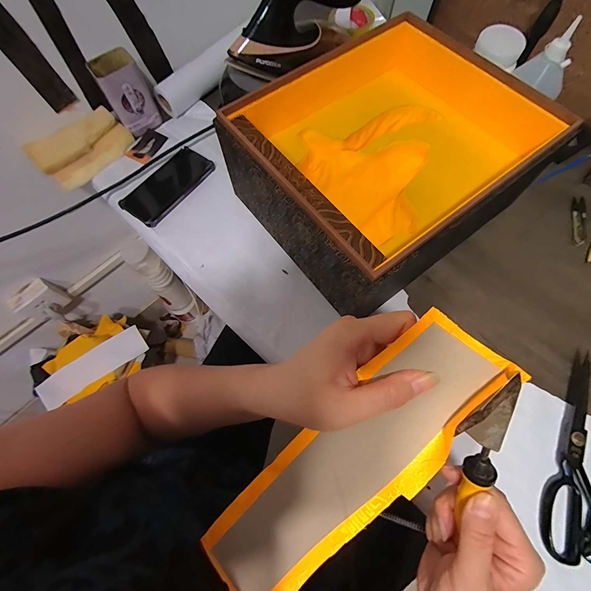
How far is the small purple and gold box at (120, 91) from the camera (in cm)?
56.8
